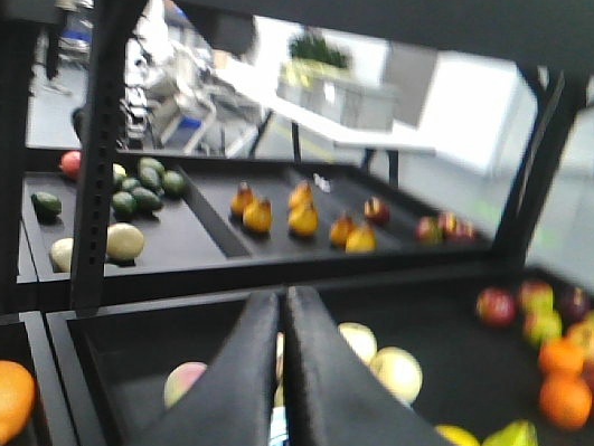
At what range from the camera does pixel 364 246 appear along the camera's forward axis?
135.9 cm

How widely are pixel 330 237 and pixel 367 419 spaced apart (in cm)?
137.3

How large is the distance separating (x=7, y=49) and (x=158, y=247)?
634 mm

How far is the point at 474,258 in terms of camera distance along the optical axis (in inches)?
55.13

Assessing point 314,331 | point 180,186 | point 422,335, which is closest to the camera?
point 314,331

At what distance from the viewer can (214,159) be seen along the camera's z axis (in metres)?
1.701

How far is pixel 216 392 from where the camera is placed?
0.080m

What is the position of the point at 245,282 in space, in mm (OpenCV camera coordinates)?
(-102, 118, 1104)

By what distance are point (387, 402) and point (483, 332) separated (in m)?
1.158

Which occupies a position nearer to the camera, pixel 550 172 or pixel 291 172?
pixel 550 172

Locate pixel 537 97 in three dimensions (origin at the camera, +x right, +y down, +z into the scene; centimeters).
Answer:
(54.7, -28.6, 126.7)

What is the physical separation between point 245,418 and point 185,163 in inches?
65.97

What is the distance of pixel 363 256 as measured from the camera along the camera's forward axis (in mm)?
1258

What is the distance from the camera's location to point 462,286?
1285mm

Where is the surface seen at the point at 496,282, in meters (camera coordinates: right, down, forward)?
(0.463, 0.137, 1.320)

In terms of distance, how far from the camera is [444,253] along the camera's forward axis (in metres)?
1.355

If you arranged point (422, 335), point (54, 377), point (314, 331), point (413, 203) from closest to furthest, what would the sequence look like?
point (314, 331) → point (54, 377) → point (422, 335) → point (413, 203)

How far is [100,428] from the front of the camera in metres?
0.656

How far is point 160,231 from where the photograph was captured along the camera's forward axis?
131.3 centimetres

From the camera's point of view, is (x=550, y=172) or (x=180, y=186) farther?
(x=180, y=186)

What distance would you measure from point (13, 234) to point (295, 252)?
0.707 meters

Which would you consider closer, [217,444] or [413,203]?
[217,444]

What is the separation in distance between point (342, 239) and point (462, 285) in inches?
12.14
